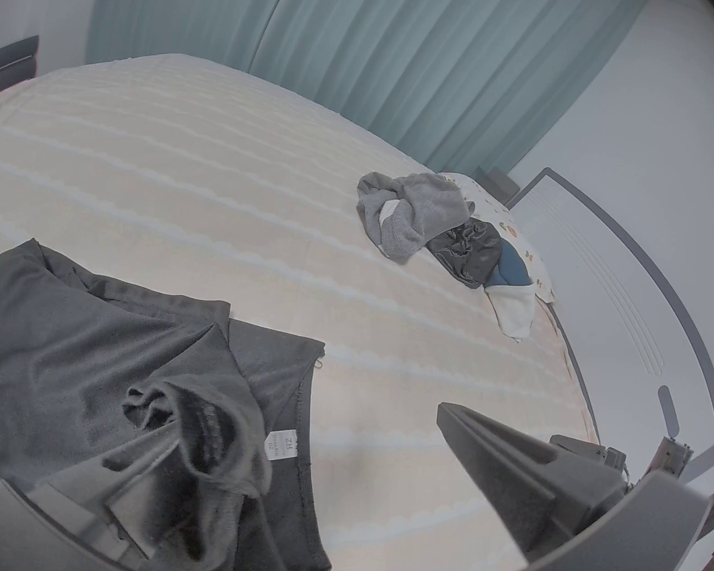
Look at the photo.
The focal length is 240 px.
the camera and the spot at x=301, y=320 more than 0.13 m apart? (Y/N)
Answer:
Y.
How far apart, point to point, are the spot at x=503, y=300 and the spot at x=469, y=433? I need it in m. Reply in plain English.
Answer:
approx 0.476 m
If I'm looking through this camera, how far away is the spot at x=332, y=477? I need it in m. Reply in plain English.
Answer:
Somewhere near 0.143 m.
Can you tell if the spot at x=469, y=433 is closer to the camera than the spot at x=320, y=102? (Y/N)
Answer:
Y.
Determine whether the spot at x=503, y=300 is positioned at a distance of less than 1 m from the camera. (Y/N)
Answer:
Y.
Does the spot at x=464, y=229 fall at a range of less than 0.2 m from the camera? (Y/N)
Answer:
N.
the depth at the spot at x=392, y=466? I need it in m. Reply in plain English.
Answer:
I'd say 0.172 m.
